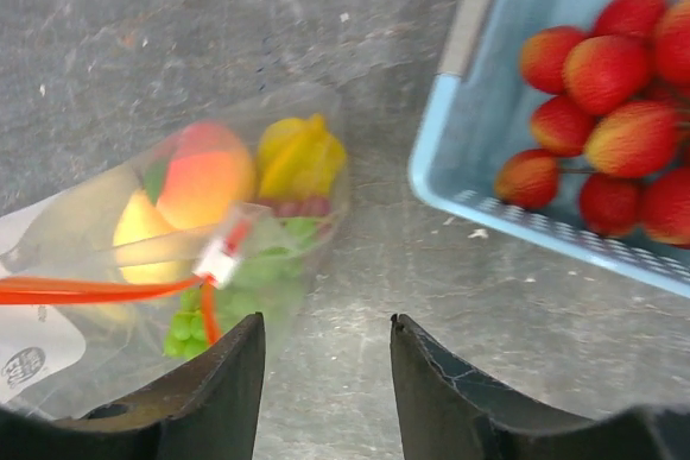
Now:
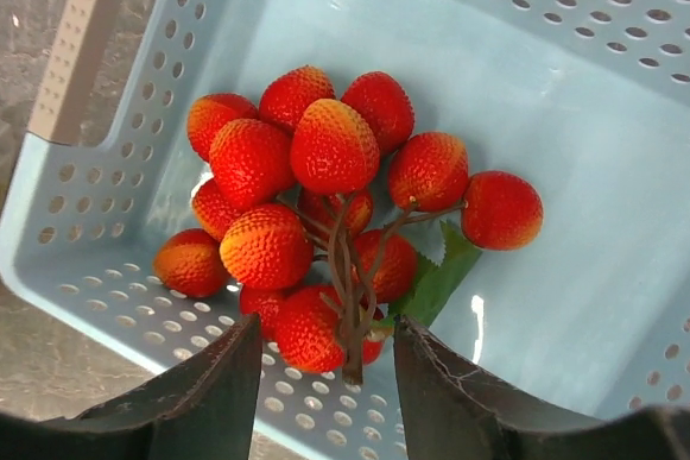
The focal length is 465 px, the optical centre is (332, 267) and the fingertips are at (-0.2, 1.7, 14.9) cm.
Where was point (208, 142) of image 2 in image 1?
[552, 66]
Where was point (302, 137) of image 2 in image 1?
[672, 32]
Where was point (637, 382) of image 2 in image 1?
out of view
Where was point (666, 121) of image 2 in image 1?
out of view
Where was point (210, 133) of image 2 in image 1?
[553, 59]
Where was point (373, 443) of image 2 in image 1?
out of view
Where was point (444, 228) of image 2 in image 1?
out of view
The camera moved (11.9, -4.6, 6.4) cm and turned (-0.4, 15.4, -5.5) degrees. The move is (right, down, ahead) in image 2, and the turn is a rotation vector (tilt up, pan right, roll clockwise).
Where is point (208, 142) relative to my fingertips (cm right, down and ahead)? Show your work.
Same point in image 1: (552, 66)
Lens distortion: small
Corrected for the turn = (552, 66) rotated by (0.4, -15.4, 5.5) degrees = (430, 94)
Disparity in x = 430 - 208 = 222 px
Pixels from centre = 430 - 332 = 98 px
Depth = (focal length * move right - pixels from centre * move ahead) / disparity = (465 * 11.9 - 98 * 6.4) / 222 = (5533.5 - 627.2) / 222 = 4906.3 / 222 = 22.1 cm
Right of the camera = (x - centre x) * depth / focal length = (208 - 332) * 22.1 / 465 = -5.9 cm
Down from the camera = (y - centre y) * depth / focal length = (142 - 267) * 22.1 / 465 = -5.9 cm
Offset = (right, down, depth) - fingertips = (-5.9, -5.9, 22.1) - (-0.2, 1.7, 14.9) = (-5.7, -7.6, 7.2) cm
Between the fingers? no
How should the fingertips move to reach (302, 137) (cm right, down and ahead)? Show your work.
Same point in image 1: (672, 32)
Lens distortion: small
Corrected for the turn = (672, 32) rotated by (0.4, -15.4, 5.5) degrees = (526, 85)
Disparity in x = 526 - 302 = 224 px
Pixels from centre = 526 - 332 = 194 px
Depth = (focal length * move right - pixels from centre * move ahead) / disparity = (465 * 11.9 - 194 * 6.4) / 224 = (5533.5 - 1241.6) / 224 = 4291.9 / 224 = 19.2 cm
Right of the camera = (x - centre x) * depth / focal length = (302 - 332) * 19.2 / 465 = -1.2 cm
Down from the camera = (y - centre y) * depth / focal length = (137 - 267) * 19.2 / 465 = -5.4 cm
Offset = (right, down, depth) - fingertips = (-1.2, -5.4, 19.2) - (-0.2, 1.7, 14.9) = (-1.0, -7.1, 4.3) cm
Between the fingers? no
